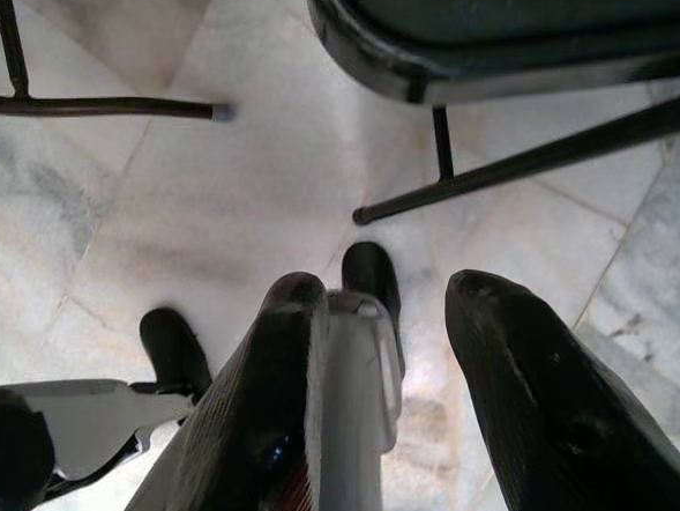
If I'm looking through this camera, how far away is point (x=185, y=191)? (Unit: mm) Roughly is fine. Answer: 668 mm
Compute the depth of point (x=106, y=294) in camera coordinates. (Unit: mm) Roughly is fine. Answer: 682 mm
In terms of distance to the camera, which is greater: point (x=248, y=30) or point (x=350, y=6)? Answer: Point (x=248, y=30)
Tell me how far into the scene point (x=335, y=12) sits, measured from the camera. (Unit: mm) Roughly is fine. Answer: 212 mm
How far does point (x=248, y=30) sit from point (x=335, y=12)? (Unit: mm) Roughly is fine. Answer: 507 mm
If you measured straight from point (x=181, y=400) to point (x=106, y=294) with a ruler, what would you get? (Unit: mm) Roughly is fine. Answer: 231 mm
